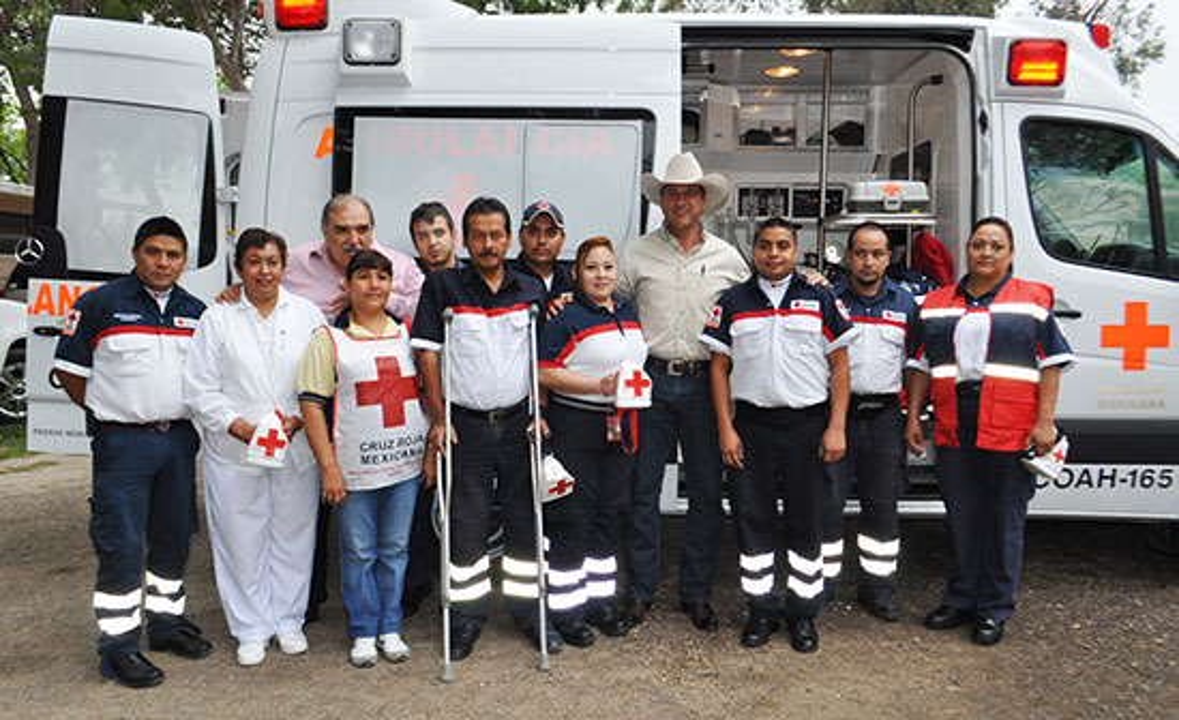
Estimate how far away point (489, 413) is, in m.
3.37
